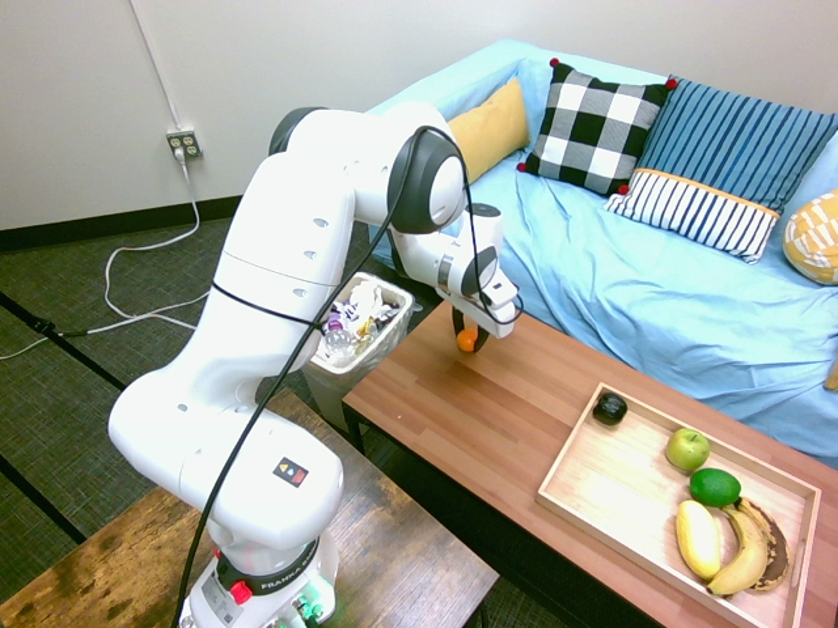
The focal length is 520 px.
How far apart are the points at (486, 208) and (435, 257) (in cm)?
13.6
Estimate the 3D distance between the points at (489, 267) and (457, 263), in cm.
6.0
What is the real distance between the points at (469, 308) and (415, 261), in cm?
21.4
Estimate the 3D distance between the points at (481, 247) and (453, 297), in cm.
22.5
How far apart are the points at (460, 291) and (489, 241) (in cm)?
10.4
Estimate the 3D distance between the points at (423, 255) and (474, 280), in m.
0.100
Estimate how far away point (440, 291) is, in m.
1.142
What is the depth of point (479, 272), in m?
0.889
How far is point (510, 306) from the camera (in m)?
1.016
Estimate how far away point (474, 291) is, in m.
0.910
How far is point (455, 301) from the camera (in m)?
1.114
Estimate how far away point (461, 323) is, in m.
1.156
